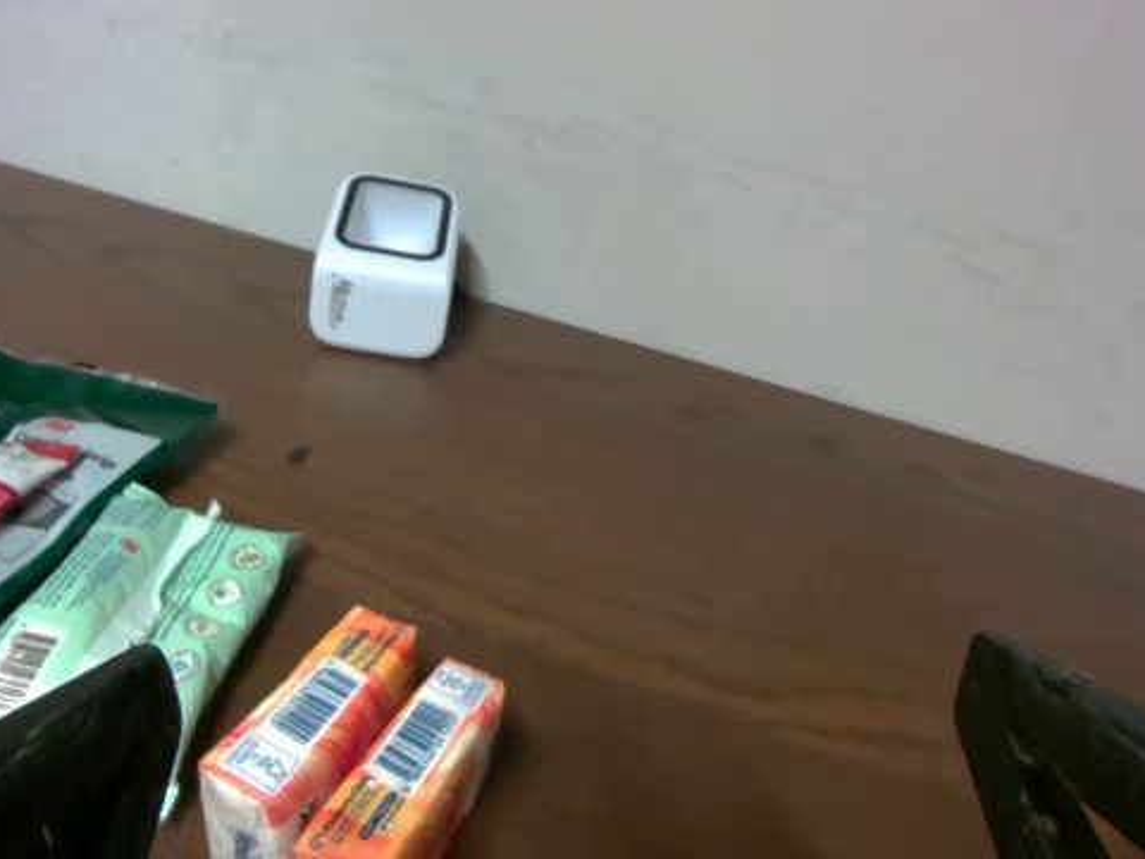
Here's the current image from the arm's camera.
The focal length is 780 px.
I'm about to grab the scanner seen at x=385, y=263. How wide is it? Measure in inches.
about 3.4 inches
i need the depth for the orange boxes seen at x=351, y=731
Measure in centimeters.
about 21.8 centimeters
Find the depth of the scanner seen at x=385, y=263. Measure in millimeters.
about 490 millimeters
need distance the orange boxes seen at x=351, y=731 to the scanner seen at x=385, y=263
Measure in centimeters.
about 33.5 centimeters
